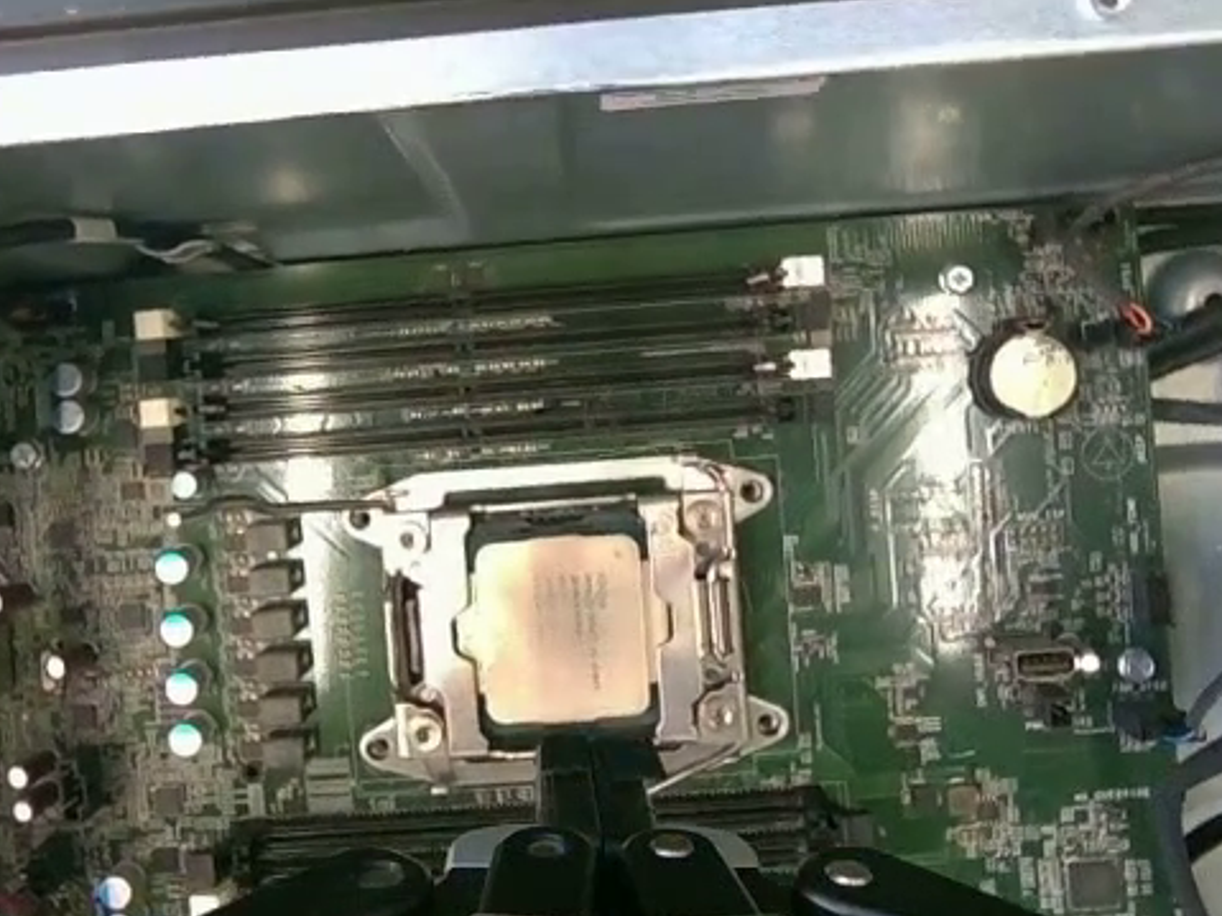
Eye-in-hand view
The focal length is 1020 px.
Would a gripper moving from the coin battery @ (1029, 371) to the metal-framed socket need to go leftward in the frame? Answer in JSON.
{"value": "yes"}
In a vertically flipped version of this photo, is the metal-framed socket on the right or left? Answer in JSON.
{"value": "left"}
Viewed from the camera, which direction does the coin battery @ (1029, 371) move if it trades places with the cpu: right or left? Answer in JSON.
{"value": "left"}
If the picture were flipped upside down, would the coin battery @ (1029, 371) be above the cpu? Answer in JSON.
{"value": "no"}
